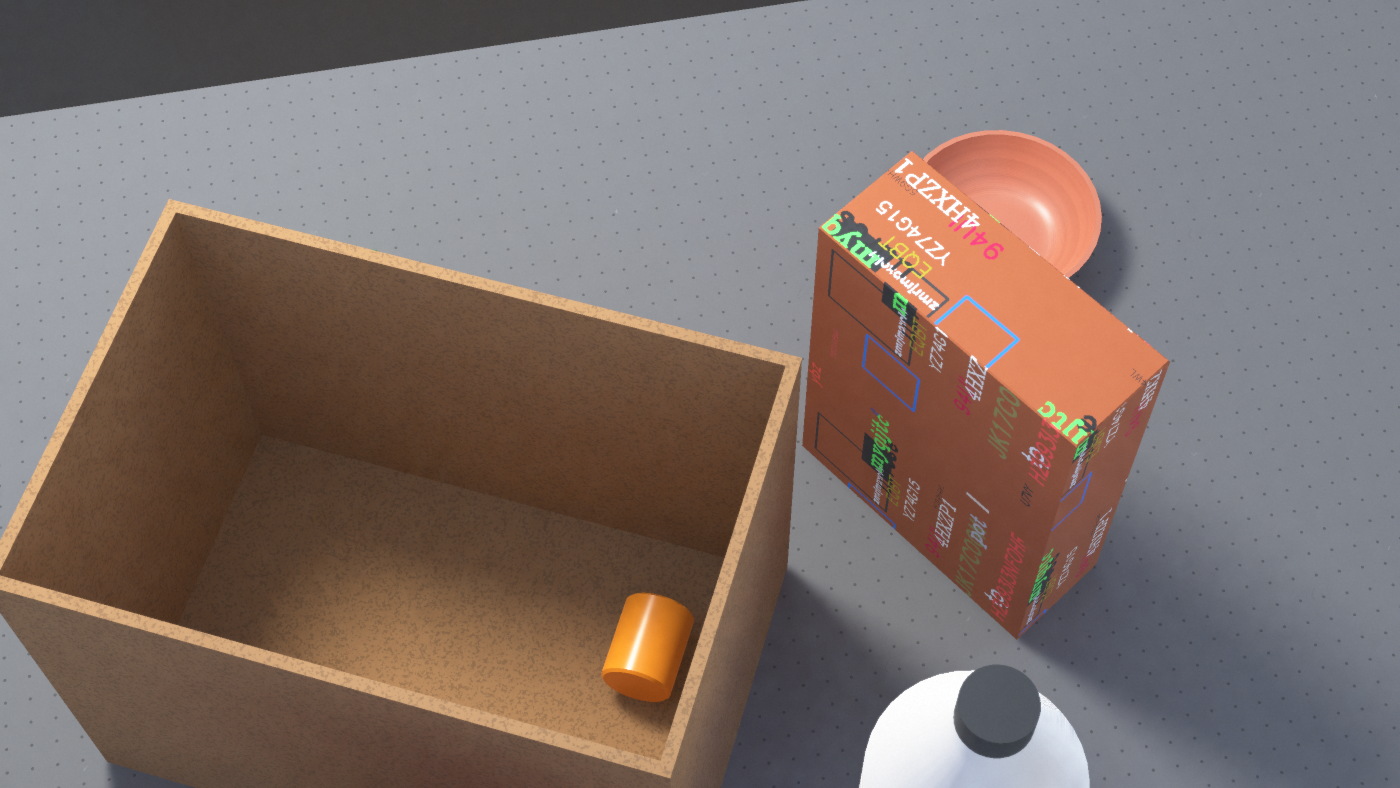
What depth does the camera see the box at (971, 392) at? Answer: 988 millimetres
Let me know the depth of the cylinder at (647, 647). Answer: 1090 millimetres
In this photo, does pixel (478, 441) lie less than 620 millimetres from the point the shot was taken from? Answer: nope
